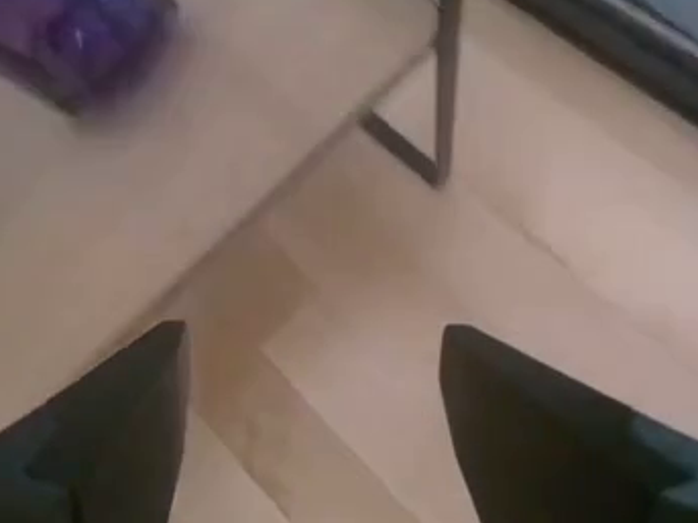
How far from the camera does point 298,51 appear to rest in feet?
0.756

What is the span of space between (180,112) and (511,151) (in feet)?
0.653

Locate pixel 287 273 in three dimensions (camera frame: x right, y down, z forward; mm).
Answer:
(-35, 7, 362)

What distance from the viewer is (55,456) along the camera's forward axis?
0.059m

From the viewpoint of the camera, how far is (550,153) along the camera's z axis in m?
0.362

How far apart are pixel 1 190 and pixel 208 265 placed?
0.087 metres

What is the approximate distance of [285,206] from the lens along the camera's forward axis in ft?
1.224

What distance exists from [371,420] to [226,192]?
16.3cm

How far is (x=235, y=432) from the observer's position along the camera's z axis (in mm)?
341

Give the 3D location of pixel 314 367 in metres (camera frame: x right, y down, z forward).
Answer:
(-0.019, 0.055, 0.345)

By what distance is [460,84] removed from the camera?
38.0 centimetres

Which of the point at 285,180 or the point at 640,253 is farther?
the point at 640,253

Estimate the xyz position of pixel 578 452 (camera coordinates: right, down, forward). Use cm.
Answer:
(2.4, 2.0, 7.3)

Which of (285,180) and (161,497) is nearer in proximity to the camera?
(161,497)

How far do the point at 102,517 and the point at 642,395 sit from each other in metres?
0.307

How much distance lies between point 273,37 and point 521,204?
17.5cm

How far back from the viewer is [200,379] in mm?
351

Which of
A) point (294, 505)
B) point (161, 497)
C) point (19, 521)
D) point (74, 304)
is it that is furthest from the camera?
point (294, 505)

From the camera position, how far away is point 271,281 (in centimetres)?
36.2

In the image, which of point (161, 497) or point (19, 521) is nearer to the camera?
point (19, 521)

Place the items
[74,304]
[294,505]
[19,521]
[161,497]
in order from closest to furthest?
[19,521]
[161,497]
[74,304]
[294,505]

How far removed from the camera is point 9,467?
5.6 centimetres

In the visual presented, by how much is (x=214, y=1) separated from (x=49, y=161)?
0.285 feet
